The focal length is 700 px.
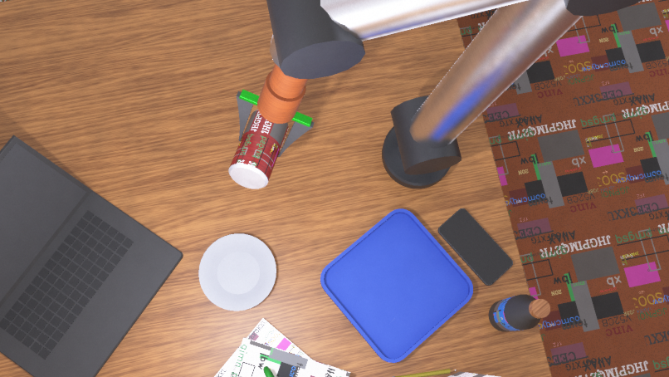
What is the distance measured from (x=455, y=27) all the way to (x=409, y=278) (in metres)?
0.541

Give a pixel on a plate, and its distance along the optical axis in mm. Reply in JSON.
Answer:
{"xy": [237, 271], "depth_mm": 1341}

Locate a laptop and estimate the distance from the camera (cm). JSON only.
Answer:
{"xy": [57, 268], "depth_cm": 132.7}

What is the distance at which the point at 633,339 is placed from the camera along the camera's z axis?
210.9 centimetres

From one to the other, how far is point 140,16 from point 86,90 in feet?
0.636

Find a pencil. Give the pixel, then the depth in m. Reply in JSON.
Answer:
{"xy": [420, 374], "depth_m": 1.300}

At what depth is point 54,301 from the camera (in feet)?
4.310

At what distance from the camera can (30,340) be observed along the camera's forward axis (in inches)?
51.01

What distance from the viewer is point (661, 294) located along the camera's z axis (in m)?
2.142

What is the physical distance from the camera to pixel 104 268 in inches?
52.30

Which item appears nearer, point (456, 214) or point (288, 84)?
point (288, 84)

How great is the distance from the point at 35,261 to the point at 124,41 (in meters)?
0.476

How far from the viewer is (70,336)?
1.299 metres

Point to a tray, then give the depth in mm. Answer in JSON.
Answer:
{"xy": [396, 285], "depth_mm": 1342}

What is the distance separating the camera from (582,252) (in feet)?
7.109

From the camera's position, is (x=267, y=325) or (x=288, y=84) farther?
(x=267, y=325)

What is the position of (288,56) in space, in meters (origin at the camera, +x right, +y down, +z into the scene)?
(-0.055, -0.157, 0.826)

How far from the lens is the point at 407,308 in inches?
52.46

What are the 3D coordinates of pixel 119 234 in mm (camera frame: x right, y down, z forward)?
(-412, 88, 1344)

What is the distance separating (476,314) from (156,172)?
2.248ft
